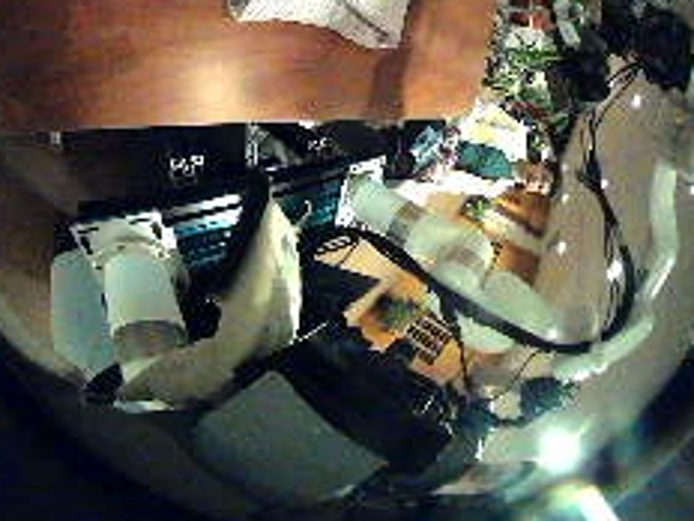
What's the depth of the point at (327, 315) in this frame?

15.5 inches.

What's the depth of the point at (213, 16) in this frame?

3.5 inches.

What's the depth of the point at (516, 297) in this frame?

13.1 inches.

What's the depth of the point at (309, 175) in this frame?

15.2 inches.

